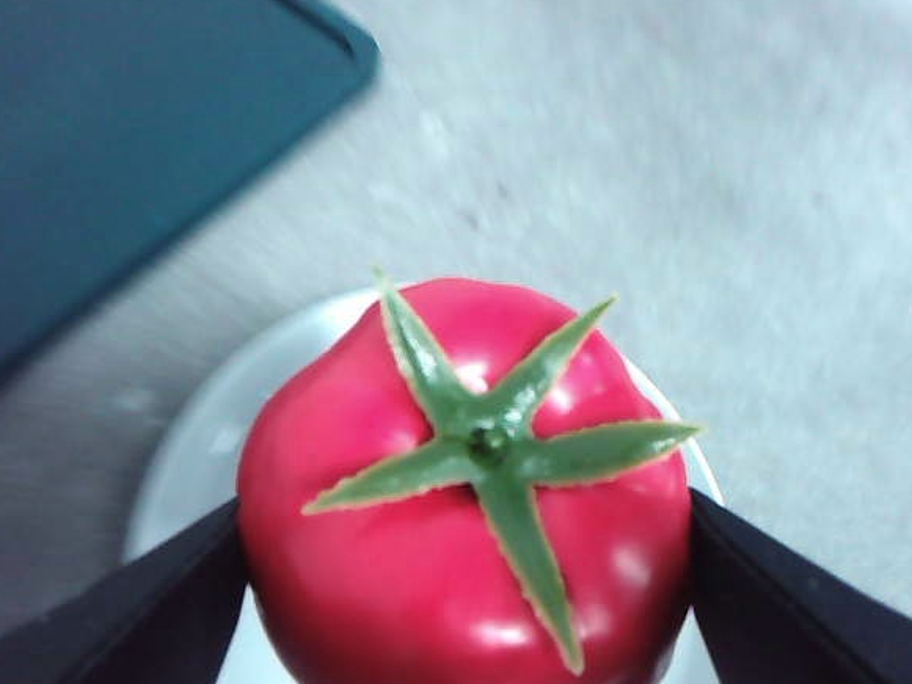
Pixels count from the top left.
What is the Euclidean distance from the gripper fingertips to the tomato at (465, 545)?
1.7 centimetres
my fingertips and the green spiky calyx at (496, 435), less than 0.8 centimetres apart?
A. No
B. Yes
A
